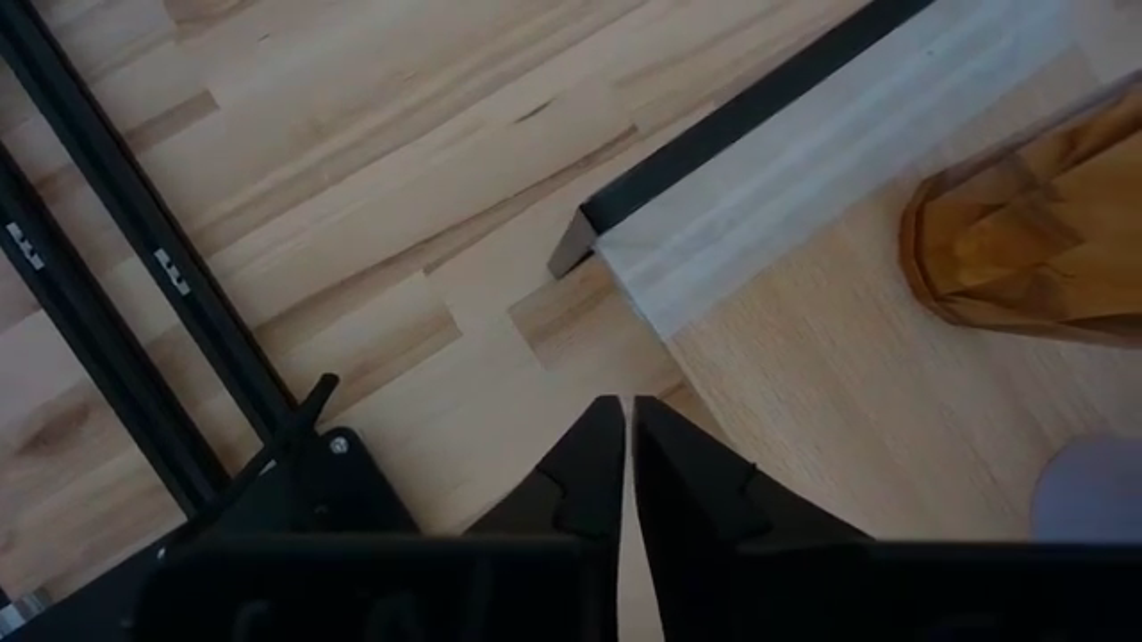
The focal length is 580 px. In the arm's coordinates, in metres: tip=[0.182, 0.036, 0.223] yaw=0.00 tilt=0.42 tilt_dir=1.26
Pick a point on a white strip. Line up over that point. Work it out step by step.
White strip: pixel (839, 161)
Spot straight below the gripper: (540, 378)
Gap right in the image ~ 0.099 m
Gap up in the image ~ 0.085 m
Image right, in the arm's axes = (cos(yaw), sin(yaw)) = (cos(0.00), sin(0.00)) = (1.000, 0.000)
Image up, in the arm's axes = (-sin(yaw), cos(yaw)) = (0.000, 1.000)
Move = gap right * image right + gap up * image up = 0.099 * (1.000, 0.000) + 0.085 * (0.000, 1.000) = (0.099, 0.085) m
Goal = tip + move = (0.182, 0.036) + (0.099, 0.085) = (0.281, 0.121) m
Distance to move = sqrt(0.099**2 + 0.085**2) = 0.130 m
Already lined up (within 0.02 m)? 0.130 >= 0.02, so no
